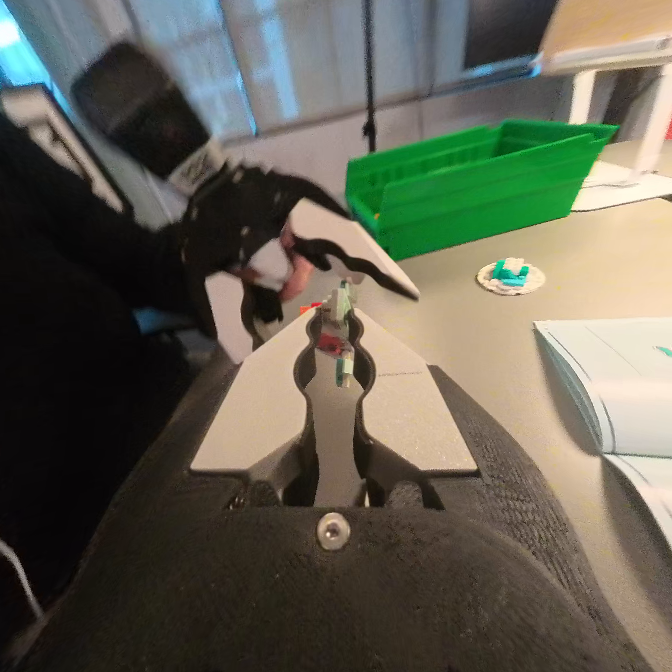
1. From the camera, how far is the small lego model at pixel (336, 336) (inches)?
approx. 6.0 in
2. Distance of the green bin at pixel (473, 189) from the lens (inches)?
approx. 13.4 in
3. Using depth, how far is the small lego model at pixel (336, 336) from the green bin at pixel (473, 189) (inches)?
approx. 12.1 in
